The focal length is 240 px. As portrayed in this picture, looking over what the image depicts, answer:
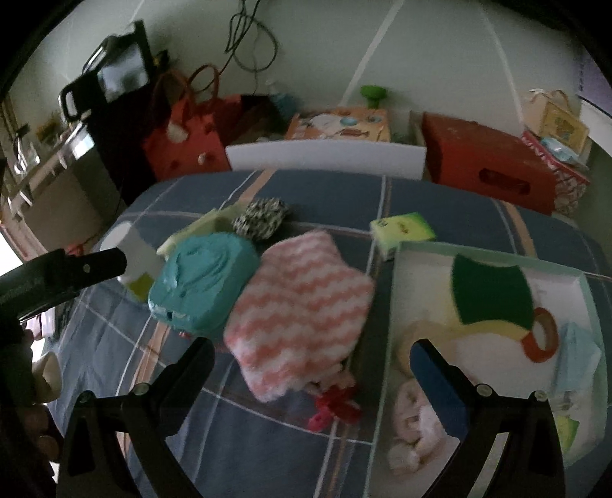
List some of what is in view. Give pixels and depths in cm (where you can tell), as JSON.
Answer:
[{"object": "red tape ring", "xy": [543, 337]}, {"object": "pale green tray", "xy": [394, 307]}, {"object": "red box", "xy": [486, 168], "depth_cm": 34.1}, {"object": "light blue cloth", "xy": [578, 345]}, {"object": "green-and-yellow sponge", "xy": [490, 295], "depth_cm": 16.2}, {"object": "small green tissue pack", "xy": [404, 228], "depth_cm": 23.6}]

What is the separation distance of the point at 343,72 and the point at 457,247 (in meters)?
0.592

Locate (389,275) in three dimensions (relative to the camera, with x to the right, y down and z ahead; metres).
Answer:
(0.081, 0.006, 0.228)

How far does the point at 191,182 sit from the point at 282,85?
16.27 inches

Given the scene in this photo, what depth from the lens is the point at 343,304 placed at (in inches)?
7.42

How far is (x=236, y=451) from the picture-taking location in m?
0.142

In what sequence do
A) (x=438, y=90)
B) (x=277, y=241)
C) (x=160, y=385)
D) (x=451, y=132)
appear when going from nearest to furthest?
(x=160, y=385) < (x=277, y=241) < (x=451, y=132) < (x=438, y=90)

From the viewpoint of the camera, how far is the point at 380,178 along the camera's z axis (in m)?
0.343

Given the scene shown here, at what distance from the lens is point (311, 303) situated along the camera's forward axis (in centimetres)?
19.0

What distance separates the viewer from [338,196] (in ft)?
1.054

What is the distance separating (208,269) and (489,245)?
30.8 cm

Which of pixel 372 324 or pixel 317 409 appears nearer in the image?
pixel 317 409

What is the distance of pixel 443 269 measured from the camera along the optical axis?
0.216 metres

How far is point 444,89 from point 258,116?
0.522 metres

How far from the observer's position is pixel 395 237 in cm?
23.0

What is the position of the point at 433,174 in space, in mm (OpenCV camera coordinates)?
(264, -203, 419)

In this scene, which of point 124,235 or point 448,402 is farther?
point 124,235

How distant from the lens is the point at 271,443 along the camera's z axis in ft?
0.479
